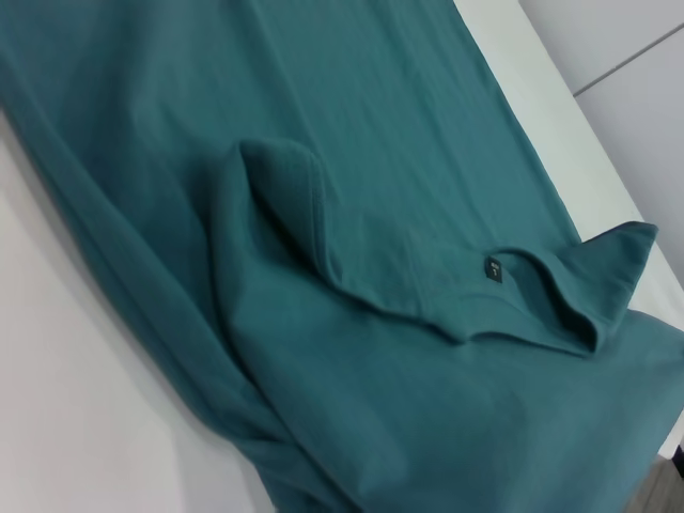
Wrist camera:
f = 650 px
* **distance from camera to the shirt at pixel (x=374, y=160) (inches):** 15
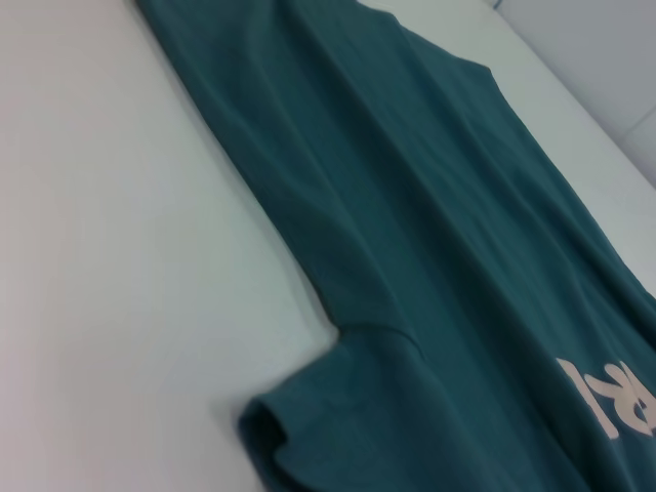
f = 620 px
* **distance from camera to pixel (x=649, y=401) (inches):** 16
